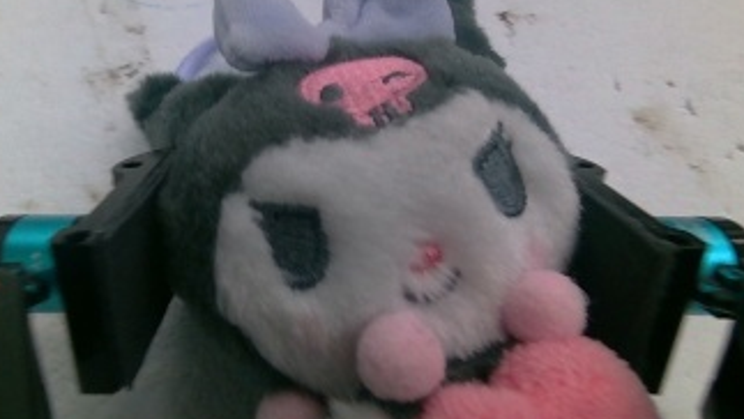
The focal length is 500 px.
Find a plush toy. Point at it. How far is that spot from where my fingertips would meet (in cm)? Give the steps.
Where the fingertips would meet: pixel (349, 208), depth ≈ 11.4 cm
Plush toy: pixel (369, 208), depth ≈ 6.8 cm
Ahead = object depth − fingertip depth = 6.8 − 11.4 = -4.6 cm
Right of the fingertips ≈ -0.1 cm
Down from the fingertips ≈ -0.3 cm
Straight-line distance = √(ahead² + right² + down²) = √((-4.6)² + (-0.1)² + (-0.3)²) = 4.6 cm
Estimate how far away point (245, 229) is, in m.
0.073
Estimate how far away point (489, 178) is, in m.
0.071
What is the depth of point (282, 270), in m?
0.070
